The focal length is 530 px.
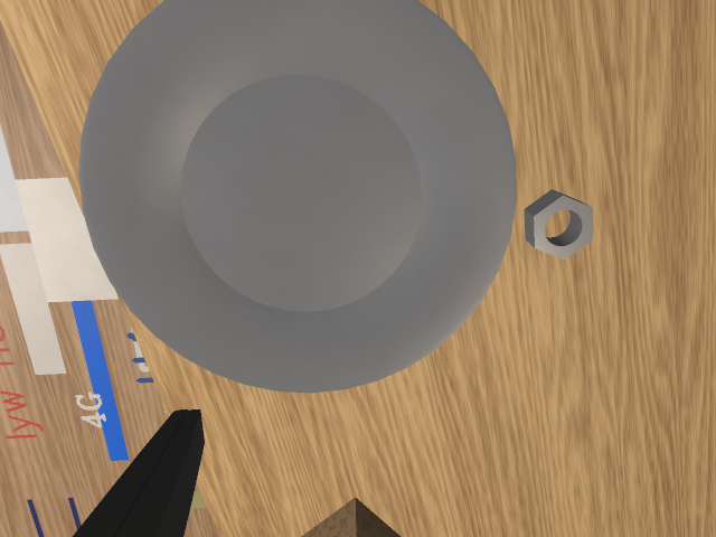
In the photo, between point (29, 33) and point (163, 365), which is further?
point (163, 365)

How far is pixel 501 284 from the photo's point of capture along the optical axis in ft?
1.045

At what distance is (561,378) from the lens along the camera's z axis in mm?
342

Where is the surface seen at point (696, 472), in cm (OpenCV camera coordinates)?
(23.7, 14.3, 37.0)

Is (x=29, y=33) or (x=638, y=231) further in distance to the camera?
(x=638, y=231)

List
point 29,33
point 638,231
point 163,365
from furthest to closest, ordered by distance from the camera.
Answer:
point 163,365
point 638,231
point 29,33

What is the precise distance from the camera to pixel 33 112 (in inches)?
11.03

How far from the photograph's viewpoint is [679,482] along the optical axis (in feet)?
1.223

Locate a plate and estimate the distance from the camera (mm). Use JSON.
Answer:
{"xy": [298, 186], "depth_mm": 292}

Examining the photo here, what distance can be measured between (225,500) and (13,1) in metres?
0.324

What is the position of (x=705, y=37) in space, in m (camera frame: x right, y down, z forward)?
(0.180, -0.120, 0.273)

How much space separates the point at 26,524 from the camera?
0.375 metres

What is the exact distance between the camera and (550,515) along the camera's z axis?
381 millimetres

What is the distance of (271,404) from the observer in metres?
0.344

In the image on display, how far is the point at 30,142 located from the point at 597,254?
1.070 ft

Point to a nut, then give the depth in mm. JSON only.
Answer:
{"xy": [574, 229], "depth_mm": 298}

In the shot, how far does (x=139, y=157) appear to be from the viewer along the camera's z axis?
0.278 m

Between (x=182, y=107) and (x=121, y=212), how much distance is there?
2.60 inches

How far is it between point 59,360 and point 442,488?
26.8 cm
